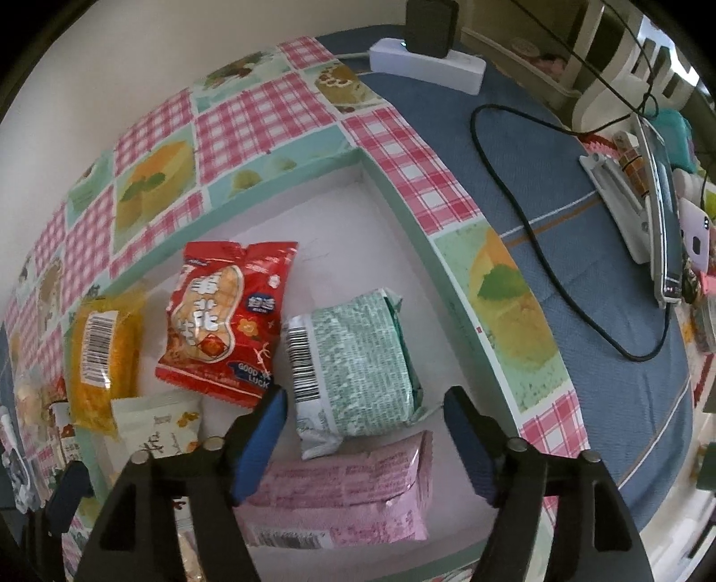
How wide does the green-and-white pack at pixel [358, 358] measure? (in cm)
5.1 centimeters wide.
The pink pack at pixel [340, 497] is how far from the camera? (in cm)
Approximately 9.3 centimeters.
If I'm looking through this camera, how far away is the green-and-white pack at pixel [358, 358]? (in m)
About 0.112 meters from the camera.
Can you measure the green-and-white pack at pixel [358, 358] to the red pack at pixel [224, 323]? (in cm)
6.2 centimeters or so.
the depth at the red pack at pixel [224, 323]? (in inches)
Close to 4.5 inches.
